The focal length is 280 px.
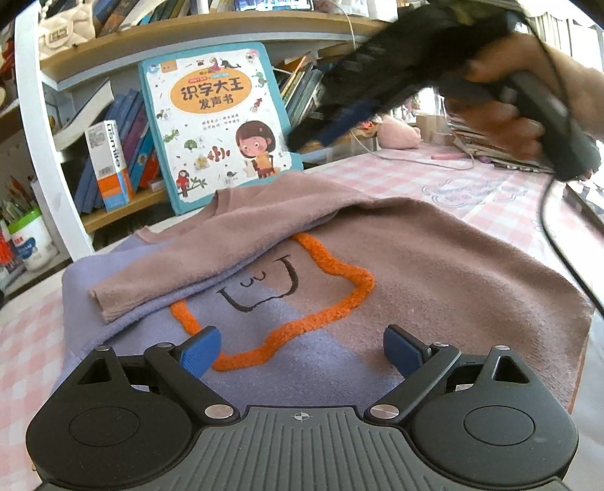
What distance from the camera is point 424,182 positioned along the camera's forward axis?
0.392m

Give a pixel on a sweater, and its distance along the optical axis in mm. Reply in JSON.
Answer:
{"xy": [434, 264], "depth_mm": 210}

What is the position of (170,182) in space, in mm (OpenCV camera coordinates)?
(-208, -123, 398)

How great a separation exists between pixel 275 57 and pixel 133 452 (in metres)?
0.773

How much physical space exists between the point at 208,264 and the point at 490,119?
234mm

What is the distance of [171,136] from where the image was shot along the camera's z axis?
1.260 feet

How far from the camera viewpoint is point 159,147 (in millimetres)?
380

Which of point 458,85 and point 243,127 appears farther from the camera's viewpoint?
point 243,127

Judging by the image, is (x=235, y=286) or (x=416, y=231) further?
(x=416, y=231)

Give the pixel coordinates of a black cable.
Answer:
(547, 234)

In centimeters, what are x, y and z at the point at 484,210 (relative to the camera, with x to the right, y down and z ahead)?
(22.8, -6.3, 29.8)

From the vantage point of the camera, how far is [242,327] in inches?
7.16

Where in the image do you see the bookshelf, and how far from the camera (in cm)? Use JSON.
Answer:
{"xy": [113, 215], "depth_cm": 37.8}

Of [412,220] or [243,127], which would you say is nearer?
[412,220]

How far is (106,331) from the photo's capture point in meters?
0.175

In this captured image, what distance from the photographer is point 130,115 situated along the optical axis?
0.383 m

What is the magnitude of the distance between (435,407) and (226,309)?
16.9cm

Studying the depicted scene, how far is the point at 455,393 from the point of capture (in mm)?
61

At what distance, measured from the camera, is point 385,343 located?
13.9 centimetres

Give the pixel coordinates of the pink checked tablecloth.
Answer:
(23,340)

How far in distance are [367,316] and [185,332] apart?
125 mm
